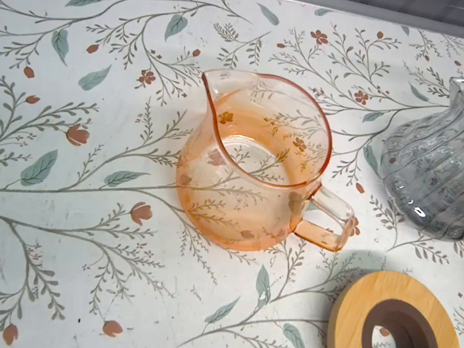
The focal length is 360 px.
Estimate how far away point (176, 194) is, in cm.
27.2
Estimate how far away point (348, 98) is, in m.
0.356
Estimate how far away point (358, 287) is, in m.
0.256
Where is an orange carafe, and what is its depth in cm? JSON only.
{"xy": [253, 159], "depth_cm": 30.2}
